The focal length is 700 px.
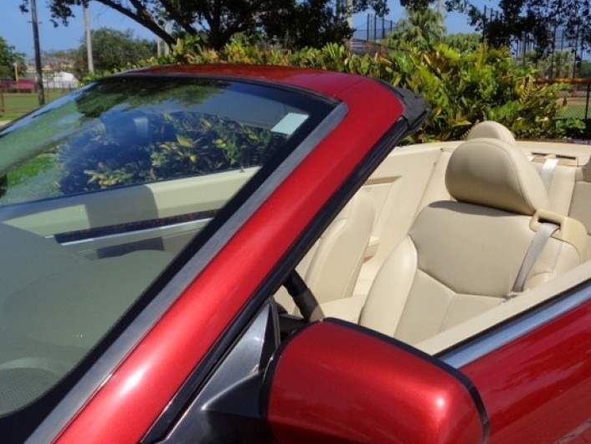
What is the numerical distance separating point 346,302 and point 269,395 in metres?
1.84

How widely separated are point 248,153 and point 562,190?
2061mm

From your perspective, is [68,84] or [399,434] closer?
[399,434]

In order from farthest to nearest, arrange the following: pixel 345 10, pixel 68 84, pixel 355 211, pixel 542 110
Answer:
pixel 68 84, pixel 345 10, pixel 542 110, pixel 355 211

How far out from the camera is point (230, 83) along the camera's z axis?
1690mm

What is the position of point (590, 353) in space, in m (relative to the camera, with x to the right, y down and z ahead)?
(0.67, 0.30, 1.53)

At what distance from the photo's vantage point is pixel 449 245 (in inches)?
99.5

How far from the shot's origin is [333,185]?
1232mm

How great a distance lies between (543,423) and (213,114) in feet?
3.28

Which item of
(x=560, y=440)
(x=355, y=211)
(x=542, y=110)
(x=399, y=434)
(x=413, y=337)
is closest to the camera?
(x=399, y=434)

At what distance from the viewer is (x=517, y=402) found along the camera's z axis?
1373mm

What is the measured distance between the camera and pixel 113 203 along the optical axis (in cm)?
199

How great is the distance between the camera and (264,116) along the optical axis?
1487 millimetres

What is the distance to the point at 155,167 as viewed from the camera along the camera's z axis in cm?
182

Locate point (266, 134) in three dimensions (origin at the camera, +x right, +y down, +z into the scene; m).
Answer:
(-0.06, -0.18, 1.43)

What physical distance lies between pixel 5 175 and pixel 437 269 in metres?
1.48

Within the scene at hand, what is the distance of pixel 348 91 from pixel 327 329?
563 millimetres

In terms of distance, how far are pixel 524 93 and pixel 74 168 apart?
491cm

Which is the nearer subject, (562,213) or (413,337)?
(413,337)

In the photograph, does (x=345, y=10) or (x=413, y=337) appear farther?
(x=345, y=10)

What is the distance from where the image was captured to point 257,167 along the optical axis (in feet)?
4.32

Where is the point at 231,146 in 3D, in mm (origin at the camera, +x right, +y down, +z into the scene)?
(-144, -171, 1587)

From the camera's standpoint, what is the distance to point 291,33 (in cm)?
1505
